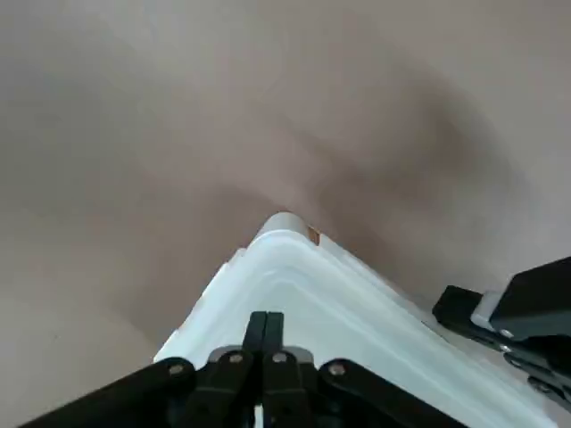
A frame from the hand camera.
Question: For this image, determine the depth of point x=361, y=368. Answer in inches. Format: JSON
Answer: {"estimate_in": 4.1}

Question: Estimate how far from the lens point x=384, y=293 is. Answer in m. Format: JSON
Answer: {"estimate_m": 0.174}

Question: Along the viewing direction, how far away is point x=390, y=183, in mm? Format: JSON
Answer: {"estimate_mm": 283}

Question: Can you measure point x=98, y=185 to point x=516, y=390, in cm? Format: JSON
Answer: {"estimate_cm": 32.1}

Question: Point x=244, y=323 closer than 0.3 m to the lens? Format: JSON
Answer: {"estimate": true}

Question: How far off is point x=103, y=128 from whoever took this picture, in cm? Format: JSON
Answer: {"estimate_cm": 27.4}

